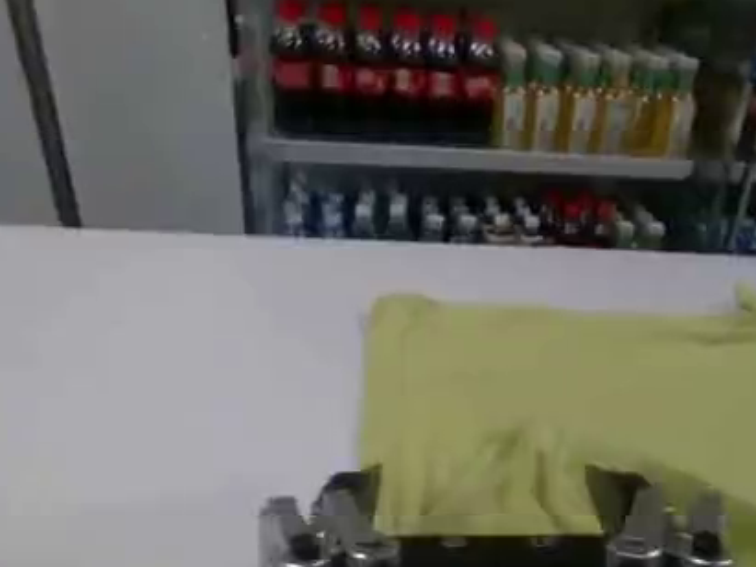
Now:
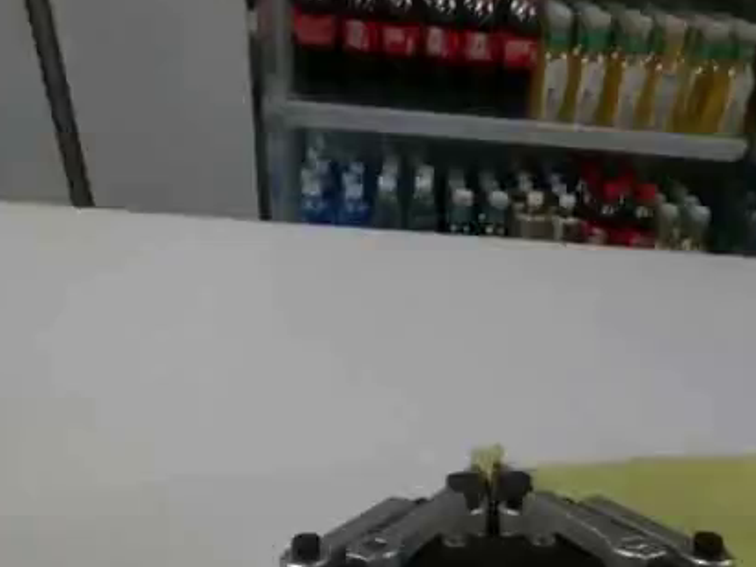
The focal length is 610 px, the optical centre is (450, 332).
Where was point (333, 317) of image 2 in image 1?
[311, 307]
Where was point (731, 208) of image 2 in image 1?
[684, 223]
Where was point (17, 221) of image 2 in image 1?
[41, 243]
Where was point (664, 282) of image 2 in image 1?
[592, 275]
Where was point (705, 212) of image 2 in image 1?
[660, 227]
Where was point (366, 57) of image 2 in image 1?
[341, 98]
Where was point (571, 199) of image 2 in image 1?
[535, 220]
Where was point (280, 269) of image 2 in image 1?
[266, 273]
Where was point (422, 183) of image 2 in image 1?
[396, 210]
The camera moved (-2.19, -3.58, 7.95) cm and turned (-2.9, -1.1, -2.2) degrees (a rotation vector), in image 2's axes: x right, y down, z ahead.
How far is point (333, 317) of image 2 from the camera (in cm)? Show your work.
In image 1: (311, 307)
Lens distortion: small
Corrected for the turn = (311, 307) rotated by (2.9, 1.1, 2.2) degrees = (324, 271)
Parallax in y = 271 - 317 = -46 px
Pixels from centre = 271 - 332 = -61 px
Depth = (focal length * move down - pixels from centre * move ahead) / parallax = (610 * (-3.58) - (-61) * 7.95) / (-46) = (-2183.8 - (-484.95)) / (-46) = -1698.85 / (-46) = 36.9 cm
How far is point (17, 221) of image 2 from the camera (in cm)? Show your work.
In image 1: (41, 243)
Lens distortion: small
Corrected for the turn = (41, 243) rotated by (2.9, 1.1, 2.2) degrees = (58, 197)
Parallax in x = 58 - 17 = 41 px
Pixels from centre = 58 - 450 = -392 px
Depth = (focal length * move right - pixels from centre * move ahead) / parallax = (610 * (-2.19) - (-392) * 7.95) / 41 = (-1335.9 - (-3116.4)) / 41 = 1780.5 / 41 = 43.4 cm
